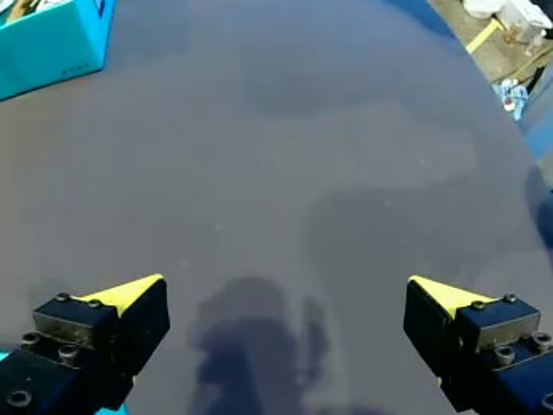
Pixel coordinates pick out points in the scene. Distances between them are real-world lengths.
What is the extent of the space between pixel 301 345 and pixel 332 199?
6.69 inches

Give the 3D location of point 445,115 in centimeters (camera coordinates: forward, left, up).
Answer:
(44.6, -25.5, 13.2)

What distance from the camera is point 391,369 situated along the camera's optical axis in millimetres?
320

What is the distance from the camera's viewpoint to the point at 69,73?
16.76 inches

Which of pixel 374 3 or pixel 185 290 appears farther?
pixel 374 3

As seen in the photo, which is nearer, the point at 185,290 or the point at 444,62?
the point at 185,290

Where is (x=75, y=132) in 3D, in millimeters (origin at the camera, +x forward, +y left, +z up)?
(403, 283, 94)

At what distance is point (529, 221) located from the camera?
0.387 m

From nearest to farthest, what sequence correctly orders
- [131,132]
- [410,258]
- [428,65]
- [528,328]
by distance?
[528,328]
[410,258]
[131,132]
[428,65]

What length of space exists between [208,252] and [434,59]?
1.558 ft

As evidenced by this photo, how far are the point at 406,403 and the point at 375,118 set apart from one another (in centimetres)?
36.5

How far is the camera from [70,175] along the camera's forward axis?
380 mm

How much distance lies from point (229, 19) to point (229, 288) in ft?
1.398

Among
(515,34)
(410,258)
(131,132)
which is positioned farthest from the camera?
(515,34)

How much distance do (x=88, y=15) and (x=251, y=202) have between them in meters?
0.361

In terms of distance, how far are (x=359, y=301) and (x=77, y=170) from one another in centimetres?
37.8

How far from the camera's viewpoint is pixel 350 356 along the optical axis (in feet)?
1.068

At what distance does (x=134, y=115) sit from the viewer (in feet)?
1.369

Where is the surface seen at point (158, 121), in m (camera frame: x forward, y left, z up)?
(0.416, 0.158, 0.110)

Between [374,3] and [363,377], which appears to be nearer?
[363,377]

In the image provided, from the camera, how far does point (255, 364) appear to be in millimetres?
319

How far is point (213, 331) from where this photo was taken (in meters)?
0.329

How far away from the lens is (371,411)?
303 millimetres
